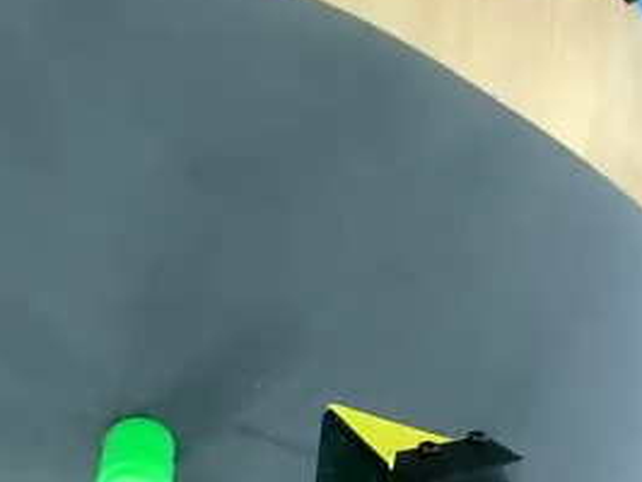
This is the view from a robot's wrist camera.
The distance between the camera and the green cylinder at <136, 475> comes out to 13.5 cm.
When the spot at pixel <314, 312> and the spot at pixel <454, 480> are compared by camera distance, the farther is the spot at pixel <314, 312>.
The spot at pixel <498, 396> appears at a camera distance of 23.7 cm.
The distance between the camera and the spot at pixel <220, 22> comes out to 20.3 cm.
